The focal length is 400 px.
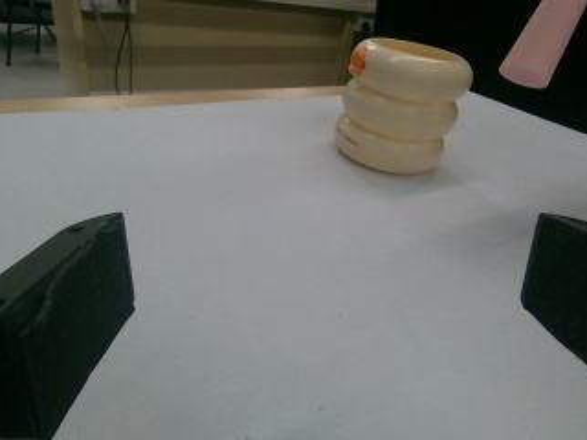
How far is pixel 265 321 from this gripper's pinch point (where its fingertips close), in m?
0.098

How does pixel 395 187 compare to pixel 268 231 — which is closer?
pixel 268 231

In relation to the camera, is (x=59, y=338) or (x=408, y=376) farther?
(x=408, y=376)

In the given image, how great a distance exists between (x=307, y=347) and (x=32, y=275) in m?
0.141

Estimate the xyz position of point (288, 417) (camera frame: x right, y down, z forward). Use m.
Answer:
(-0.002, 0.077, 0.156)

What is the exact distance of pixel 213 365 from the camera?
6.66 inches

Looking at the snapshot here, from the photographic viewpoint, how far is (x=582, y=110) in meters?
0.705

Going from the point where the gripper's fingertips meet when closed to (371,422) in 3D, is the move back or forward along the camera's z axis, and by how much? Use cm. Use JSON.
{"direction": "forward", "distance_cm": 4.8}

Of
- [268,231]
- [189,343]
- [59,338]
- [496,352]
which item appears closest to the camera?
[59,338]

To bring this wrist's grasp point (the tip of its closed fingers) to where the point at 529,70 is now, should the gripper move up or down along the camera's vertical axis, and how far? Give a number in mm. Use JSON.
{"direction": "up", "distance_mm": 97}

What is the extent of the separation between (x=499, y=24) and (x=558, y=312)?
2.850ft

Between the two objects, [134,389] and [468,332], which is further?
[468,332]

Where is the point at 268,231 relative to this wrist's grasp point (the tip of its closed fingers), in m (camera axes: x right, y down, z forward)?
(-0.023, 0.006, 0.145)

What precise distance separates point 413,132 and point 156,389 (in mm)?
273

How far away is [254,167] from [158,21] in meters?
1.328

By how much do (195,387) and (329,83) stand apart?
185.9cm

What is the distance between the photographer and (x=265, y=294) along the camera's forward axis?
210 mm

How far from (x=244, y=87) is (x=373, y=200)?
1.495m

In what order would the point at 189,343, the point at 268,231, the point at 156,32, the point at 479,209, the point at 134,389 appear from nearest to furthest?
the point at 134,389
the point at 189,343
the point at 268,231
the point at 479,209
the point at 156,32

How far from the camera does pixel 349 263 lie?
24.4cm

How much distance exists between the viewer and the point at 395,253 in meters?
0.259

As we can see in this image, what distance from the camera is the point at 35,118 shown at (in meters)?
0.342

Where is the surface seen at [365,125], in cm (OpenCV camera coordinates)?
(6.2, -8.1, 34.3)

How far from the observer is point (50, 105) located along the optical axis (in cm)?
42.2

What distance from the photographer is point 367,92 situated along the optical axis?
1.098ft

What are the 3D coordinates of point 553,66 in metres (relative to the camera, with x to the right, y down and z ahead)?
(0.164, -0.097, 0.254)

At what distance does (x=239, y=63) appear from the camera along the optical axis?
63.39 inches
